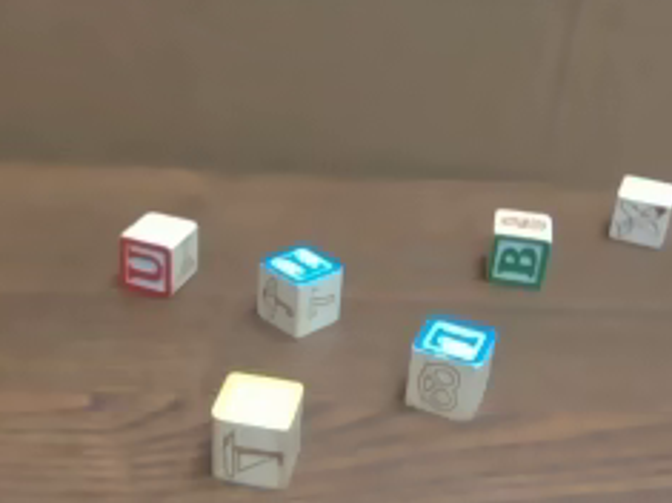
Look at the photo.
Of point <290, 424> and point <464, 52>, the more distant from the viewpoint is point <464, 52>.
